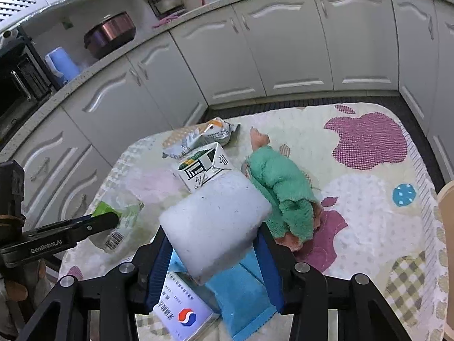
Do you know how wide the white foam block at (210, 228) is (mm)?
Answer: 55
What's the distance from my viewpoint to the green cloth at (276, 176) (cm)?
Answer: 20.1
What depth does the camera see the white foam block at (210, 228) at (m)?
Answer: 0.101
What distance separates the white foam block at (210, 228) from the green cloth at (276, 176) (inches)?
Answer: 4.8
